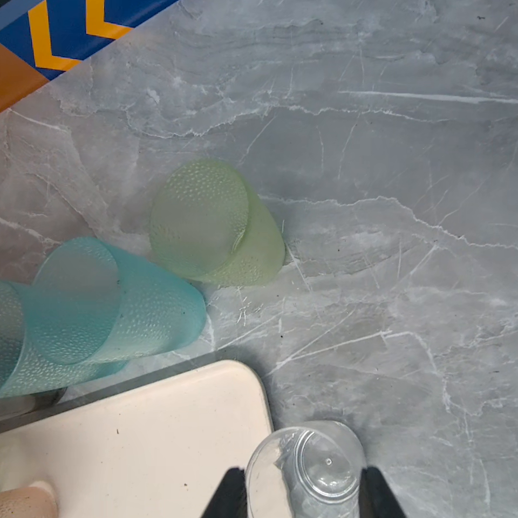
For someone standing across from the camera and looking straight back at it, is the pale green tumbler at x=214, y=233 to the right or left of the teal tumbler at x=113, y=310?
=> Left
If a card slides sideways across the lens and the teal tumbler at x=113, y=310 is still visible after the pale green tumbler at x=214, y=233 is hidden, which side did the card come from, right or left?
=> Right
